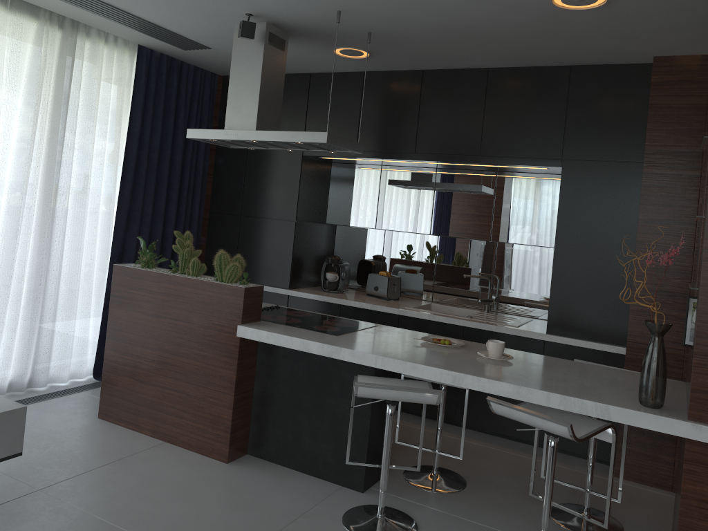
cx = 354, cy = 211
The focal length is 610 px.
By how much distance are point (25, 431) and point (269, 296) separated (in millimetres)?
2055

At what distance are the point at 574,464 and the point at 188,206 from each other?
357 cm

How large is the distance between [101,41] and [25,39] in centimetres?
58

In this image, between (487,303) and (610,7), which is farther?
(487,303)

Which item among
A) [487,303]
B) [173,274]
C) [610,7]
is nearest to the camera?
[610,7]

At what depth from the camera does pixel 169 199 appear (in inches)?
201

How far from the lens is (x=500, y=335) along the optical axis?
13.7 feet

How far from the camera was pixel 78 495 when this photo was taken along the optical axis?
282cm

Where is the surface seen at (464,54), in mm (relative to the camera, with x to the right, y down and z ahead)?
(736, -1041, 4075)

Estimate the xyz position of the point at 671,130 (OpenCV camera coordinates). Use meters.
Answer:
(1.89, -0.48, 3.64)

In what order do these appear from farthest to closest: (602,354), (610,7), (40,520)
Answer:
(602,354)
(610,7)
(40,520)

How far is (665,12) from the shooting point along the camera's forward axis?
299 cm

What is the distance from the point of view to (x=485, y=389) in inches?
105

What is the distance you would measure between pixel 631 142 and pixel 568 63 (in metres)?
0.66

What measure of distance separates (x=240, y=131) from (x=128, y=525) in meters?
2.14

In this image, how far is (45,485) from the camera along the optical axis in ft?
9.45

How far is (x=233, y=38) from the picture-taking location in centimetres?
422

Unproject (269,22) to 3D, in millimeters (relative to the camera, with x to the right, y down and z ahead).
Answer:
(-525, -1168, 3783)

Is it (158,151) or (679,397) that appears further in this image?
(158,151)

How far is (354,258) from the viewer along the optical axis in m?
5.50

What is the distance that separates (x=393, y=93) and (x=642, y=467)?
9.78ft

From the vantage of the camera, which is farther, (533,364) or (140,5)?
(140,5)

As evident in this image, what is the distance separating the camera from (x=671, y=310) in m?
3.58
